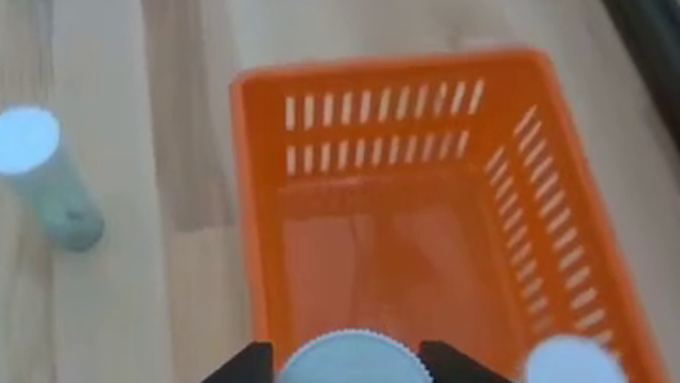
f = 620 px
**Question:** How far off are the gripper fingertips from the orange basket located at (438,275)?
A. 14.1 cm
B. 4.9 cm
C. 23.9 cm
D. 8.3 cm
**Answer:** A

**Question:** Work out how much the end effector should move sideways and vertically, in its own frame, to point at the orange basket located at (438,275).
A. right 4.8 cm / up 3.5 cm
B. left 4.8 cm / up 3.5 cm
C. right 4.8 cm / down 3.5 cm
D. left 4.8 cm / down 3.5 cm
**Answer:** C

